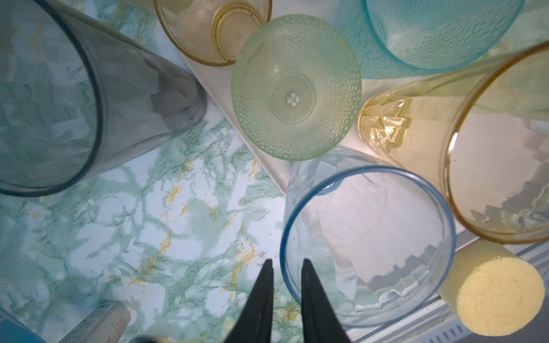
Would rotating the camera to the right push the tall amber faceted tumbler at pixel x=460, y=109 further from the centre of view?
No
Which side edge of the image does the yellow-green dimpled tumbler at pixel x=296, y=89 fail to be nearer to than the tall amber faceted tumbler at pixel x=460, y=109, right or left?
Right
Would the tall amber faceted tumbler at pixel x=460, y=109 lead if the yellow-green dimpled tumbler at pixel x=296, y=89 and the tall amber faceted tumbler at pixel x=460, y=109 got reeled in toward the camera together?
Yes
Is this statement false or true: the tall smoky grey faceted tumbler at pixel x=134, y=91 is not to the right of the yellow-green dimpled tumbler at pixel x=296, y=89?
True
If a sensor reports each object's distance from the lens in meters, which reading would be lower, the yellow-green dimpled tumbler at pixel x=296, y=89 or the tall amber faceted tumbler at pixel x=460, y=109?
The tall amber faceted tumbler
